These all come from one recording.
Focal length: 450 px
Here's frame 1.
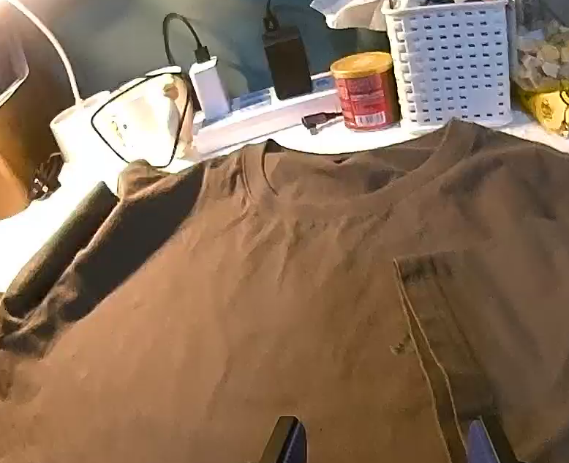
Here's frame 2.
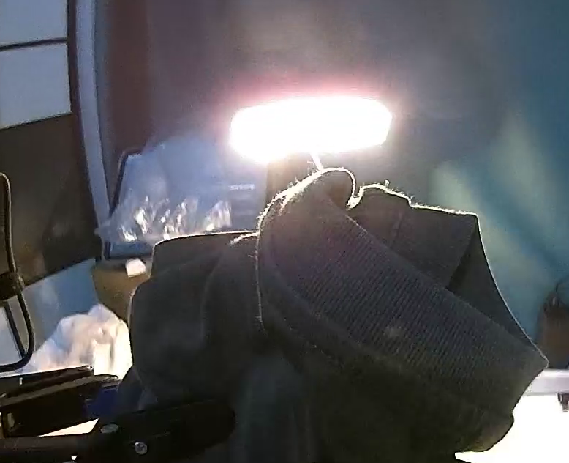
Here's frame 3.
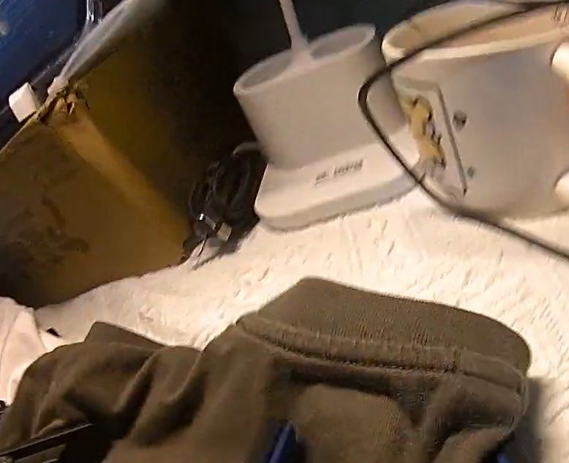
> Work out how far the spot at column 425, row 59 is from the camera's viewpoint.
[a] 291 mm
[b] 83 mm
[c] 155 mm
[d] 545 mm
[c]
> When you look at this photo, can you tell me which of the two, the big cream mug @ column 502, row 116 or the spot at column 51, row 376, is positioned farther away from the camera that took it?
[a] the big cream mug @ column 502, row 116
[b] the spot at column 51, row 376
[b]
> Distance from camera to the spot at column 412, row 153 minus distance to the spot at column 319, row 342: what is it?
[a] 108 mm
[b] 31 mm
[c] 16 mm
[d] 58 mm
[a]
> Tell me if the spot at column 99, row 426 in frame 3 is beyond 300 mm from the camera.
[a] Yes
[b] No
[b]
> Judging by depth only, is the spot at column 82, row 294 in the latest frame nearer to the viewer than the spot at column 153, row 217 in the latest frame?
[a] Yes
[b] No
[b]
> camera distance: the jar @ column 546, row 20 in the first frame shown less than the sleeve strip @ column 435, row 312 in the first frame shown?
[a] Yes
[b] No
[b]
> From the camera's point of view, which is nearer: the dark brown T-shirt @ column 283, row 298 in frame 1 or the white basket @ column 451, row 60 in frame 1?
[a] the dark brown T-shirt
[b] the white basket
[a]
